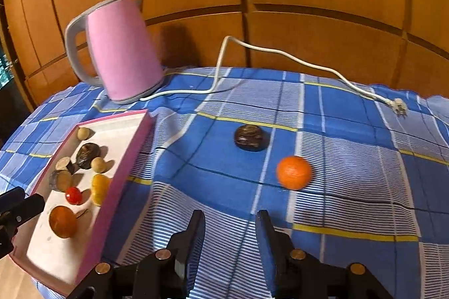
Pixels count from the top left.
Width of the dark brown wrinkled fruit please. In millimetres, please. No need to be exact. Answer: 38
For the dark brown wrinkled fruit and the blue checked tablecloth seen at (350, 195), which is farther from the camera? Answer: dark brown wrinkled fruit
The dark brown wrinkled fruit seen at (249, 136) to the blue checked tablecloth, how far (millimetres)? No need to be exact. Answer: 149
